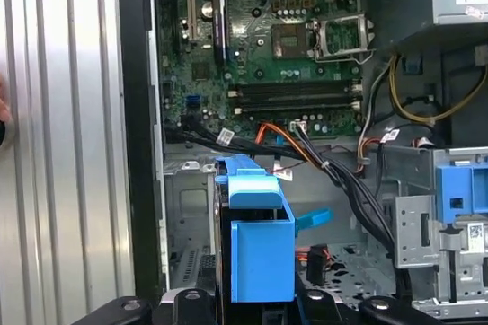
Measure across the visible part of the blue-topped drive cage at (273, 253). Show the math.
Physical span ≈ 3.9 cm
Endpoints: (271, 175), (275, 302)
Span in pixels = sqrt((275 - 271)^2 + (302 - 175)^2) = 127 px
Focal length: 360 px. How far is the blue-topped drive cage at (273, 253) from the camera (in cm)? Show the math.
Distance from the camera = focal length * physical span / span in pixels = 360 * 3.9 / 127 = 11.1 cm
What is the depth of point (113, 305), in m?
0.106
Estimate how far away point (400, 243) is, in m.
0.295
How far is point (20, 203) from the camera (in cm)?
45.9
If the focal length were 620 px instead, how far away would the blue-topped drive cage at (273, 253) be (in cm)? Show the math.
Distance from the camera = focal length * physical span / span in pixels = 620 * 3.9 / 127 = 19.0 cm
